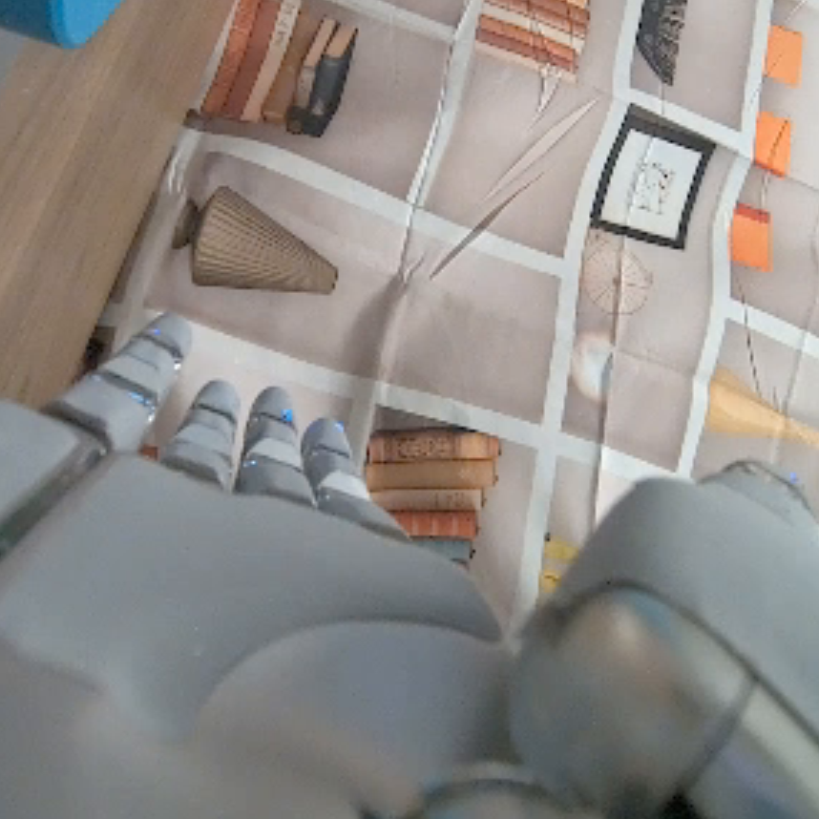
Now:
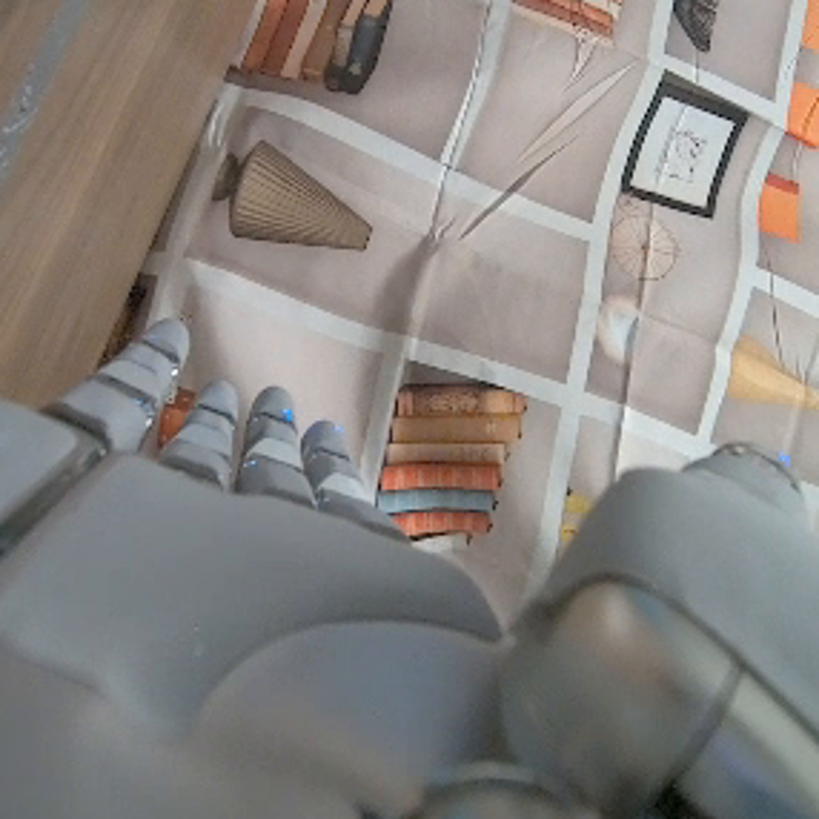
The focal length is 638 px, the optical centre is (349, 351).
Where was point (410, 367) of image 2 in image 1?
[382, 413]
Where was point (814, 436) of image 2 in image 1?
[795, 467]
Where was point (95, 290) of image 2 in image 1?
[45, 349]
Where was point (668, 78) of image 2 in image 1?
[633, 111]
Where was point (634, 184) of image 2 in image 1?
[604, 218]
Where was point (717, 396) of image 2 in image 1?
[695, 431]
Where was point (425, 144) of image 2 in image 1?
[390, 184]
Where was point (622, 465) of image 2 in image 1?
[605, 501]
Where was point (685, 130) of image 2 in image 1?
[653, 162]
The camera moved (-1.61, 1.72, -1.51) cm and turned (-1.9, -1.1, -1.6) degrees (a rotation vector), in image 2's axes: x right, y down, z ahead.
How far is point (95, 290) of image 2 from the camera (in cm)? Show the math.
Match in image 1: (45, 349)
Lens distortion: small
Corrected for the turn = (45, 349) rotated by (1.9, 1.1, 1.6) degrees = (60, 320)
Disparity in x = 60 − 95 = -35 px
Pixels from centre = 60 − 349 = -289 px
Depth = (focal length × move right − pixels from centre × move ahead) ÷ disparity = (638 × (-1.61) − (-289) × (-1.51)) ÷ (-35) = (-1027.18 − 436.39) ÷ (-35) = -1463.57 ÷ (-35) = 41.8 cm
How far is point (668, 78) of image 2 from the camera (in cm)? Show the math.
Match in image 1: (633, 111)
Lens distortion: small, but non-square pixels can throw off triangulation
Depth by eye ≈ 60.9 cm
